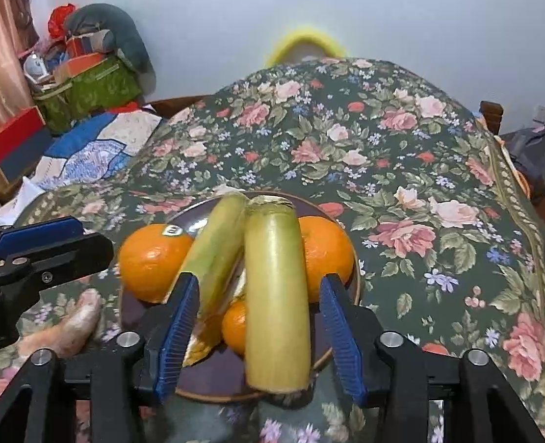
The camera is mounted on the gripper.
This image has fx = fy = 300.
(1) Which one is farther, camera-wise: the point at [391, 2] or the point at [397, 118]?
A) the point at [391, 2] B) the point at [397, 118]
Solution: A
(2) How far from the point at [231, 9] is the point at [104, 328]?
A) 6.178 m B) 0.681 m C) 2.961 m D) 1.420 m
Solution: D
(3) Judging by depth only, is the point at [120, 394] nearer to the viewer than the point at [23, 57]?
A) No B) Yes
Solution: B
(4) Next, the distance between the point at [195, 4] and the point at [23, 57].
A) 2.340 m B) 0.548 m C) 1.133 m
Solution: C
(5) Find the depth of the point at [104, 328].
A) 0.152 m B) 0.218 m C) 0.106 m D) 0.312 m
Solution: B
(6) Estimate the distance between the camera and the point at [231, 9].
A) 0.672 m B) 1.957 m C) 3.341 m D) 1.147 m
Solution: D
